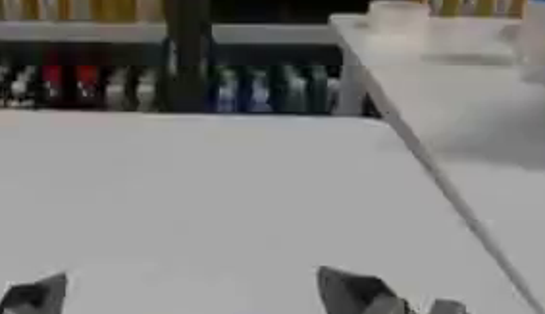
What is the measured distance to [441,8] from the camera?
145.5 cm

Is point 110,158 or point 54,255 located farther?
point 110,158

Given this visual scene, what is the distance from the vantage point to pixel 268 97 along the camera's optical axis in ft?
4.836

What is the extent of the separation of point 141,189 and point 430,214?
225 mm

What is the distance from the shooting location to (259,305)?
0.383m

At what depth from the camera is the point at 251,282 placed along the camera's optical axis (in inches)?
15.87

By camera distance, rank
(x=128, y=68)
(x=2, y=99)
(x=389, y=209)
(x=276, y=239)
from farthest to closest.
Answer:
1. (x=128, y=68)
2. (x=2, y=99)
3. (x=389, y=209)
4. (x=276, y=239)

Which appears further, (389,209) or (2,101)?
(2,101)

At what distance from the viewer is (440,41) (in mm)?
1080

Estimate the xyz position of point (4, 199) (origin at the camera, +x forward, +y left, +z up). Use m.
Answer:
(0.472, 0.208, -0.033)

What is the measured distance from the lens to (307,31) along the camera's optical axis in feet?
4.620

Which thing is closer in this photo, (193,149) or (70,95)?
(193,149)

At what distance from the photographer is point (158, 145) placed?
59.2 cm

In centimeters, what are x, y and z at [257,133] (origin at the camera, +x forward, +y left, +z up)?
(63.5, 1.7, 2.3)

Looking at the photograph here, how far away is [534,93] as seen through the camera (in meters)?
0.839

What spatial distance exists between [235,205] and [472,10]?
112.7 cm

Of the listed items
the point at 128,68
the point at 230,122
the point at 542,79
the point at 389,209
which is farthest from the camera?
the point at 128,68

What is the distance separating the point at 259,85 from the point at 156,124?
0.895 meters

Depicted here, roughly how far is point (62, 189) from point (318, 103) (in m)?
1.060

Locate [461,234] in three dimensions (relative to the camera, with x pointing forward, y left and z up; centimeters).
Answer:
(48.5, -13.4, -5.6)

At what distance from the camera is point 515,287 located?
1.398ft

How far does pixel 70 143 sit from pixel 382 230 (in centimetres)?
29.4

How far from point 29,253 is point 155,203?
0.359 feet
